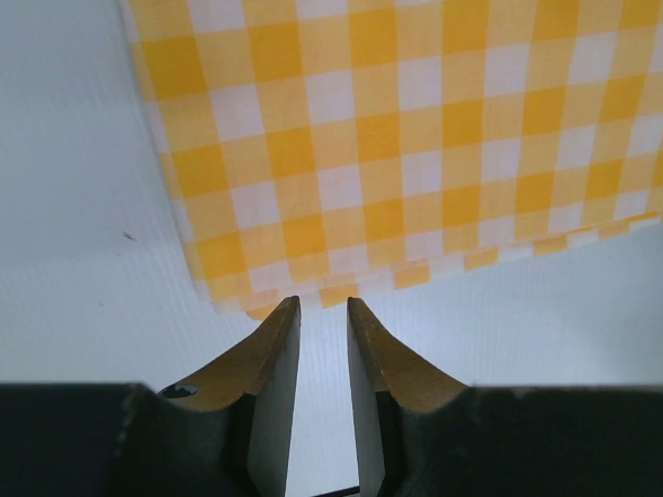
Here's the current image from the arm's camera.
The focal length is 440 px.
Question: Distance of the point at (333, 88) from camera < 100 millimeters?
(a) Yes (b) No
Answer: b

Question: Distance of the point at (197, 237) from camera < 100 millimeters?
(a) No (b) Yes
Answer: a

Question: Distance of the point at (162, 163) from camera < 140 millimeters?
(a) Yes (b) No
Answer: b

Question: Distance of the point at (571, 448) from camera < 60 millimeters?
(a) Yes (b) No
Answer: a

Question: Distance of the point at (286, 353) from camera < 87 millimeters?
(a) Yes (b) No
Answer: b

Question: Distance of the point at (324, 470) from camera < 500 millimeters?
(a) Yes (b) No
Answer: a

